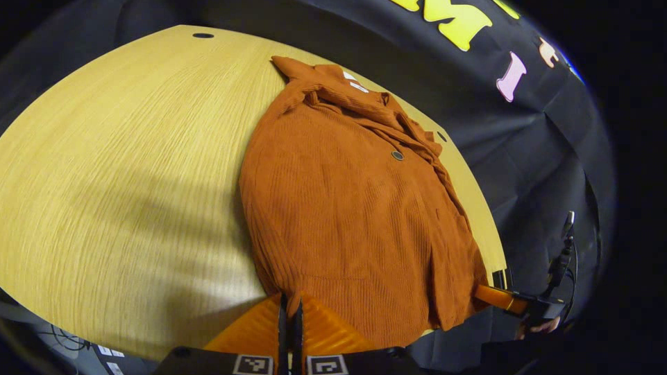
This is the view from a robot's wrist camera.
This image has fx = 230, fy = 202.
Q1. Please report the distance between the lens and the surface at 157,122. [centimeters] Use a full sentence.
A1. In camera coordinates, the surface at 157,122 has a depth of 16.8 cm.

Q2. How far is the surface at 363,75 to the surface at 209,291? [centimeters] Use a full sentence.
A2. Taking depth into account, the surface at 363,75 and the surface at 209,291 are 76.8 cm apart.

Q3. What's the camera's distance to the surface at 209,291? [centimeters] Use a full sentence.
A3. Judging by eye, the surface at 209,291 is 11.9 cm from the camera.

Q4. What is the depth value of the surface at 109,153? [centimeters] Use a full sentence.
A4. The camera depth at the surface at 109,153 is 12.0 cm.

Q5. The surface at 363,75 closer than the surface at 224,169? True or false?
A5. false

Q6. Pick the nearer of the surface at 265,138 and the surface at 349,46. Use a full sentence.
A6. Between the surface at 265,138 and the surface at 349,46, the one closer to the camera is the surface at 265,138.

Q7. Can you measure the surface at 265,138 to the surface at 224,169? [centimeters] Use a full sentence.
A7. A straight line from the surface at 265,138 to the surface at 224,169 would be 6.9 cm long.

